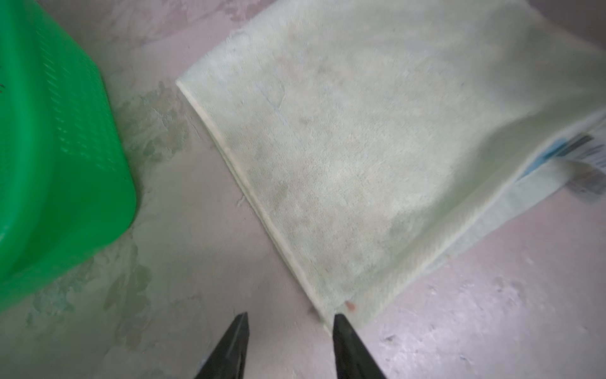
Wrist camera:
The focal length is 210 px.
- How far sideways, vertically and forward or back is the green basket @ (x=49, y=148) from the tool tip in mm? Digits only. Count right and up and forward as positive.
= [-117, 55, 40]
